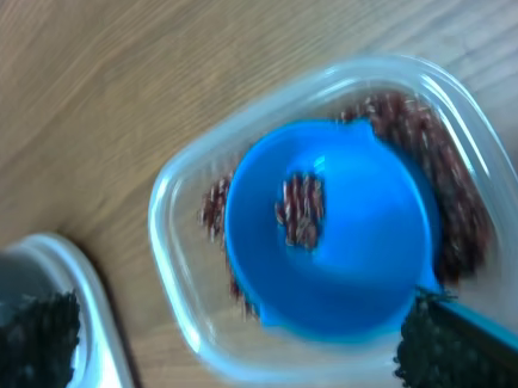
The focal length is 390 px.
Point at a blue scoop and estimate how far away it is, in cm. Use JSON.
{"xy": [332, 293], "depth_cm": 18.2}
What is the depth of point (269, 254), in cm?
19.2
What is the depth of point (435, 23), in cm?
19.0
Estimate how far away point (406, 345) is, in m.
0.093
